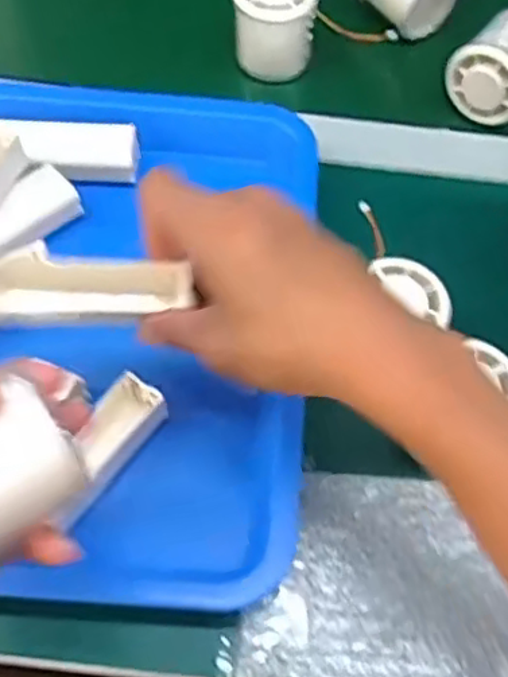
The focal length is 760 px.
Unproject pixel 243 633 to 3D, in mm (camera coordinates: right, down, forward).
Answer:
(-6, 152, 377)

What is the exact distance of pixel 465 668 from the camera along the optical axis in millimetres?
369

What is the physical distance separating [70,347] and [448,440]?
0.24 meters

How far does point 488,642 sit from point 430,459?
0.491ft

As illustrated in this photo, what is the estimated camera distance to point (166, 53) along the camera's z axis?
3.730 ft

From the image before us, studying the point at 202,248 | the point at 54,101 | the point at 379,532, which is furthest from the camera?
the point at 54,101

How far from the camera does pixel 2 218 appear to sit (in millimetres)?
479

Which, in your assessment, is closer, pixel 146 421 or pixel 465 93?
pixel 146 421

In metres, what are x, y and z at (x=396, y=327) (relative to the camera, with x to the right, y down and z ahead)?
(0.056, -0.004, 0.295)

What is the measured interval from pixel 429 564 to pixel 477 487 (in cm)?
13.0

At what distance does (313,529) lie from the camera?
40.5 centimetres

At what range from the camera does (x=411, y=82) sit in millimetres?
629

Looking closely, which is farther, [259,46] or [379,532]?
[259,46]

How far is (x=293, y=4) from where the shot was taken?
0.56 meters

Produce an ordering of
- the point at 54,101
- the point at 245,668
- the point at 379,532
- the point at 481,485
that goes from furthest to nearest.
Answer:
the point at 54,101 > the point at 379,532 > the point at 245,668 > the point at 481,485

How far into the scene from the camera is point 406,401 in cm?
28.6

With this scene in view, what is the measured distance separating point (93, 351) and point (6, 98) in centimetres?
20.3

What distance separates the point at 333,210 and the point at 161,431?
234 millimetres

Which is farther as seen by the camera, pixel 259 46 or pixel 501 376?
pixel 259 46

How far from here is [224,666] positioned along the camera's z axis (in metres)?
0.38

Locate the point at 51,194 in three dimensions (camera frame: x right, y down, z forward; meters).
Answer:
(-0.126, -0.088, 0.494)

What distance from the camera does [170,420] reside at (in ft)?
1.44

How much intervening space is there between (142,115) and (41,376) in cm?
27.4
